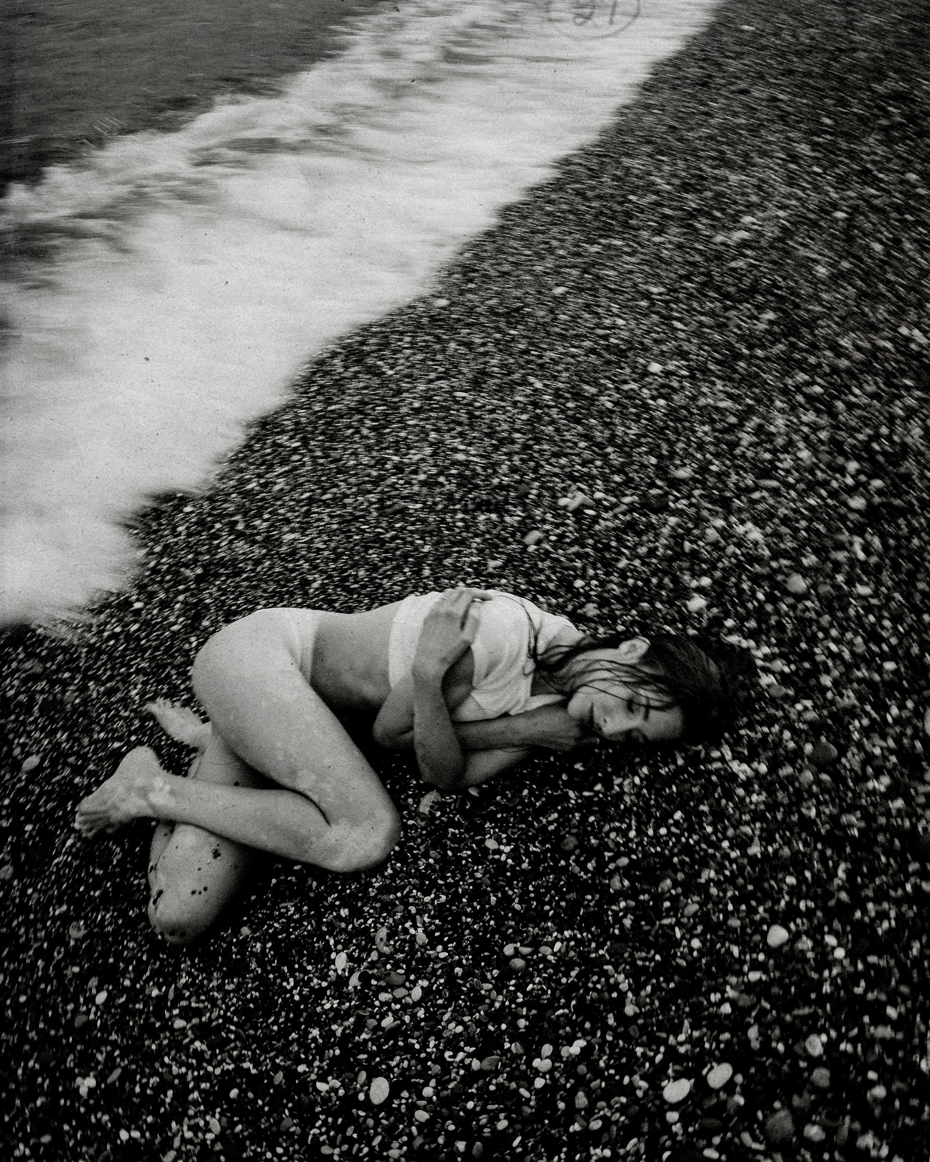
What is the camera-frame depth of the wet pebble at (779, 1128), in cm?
141.8
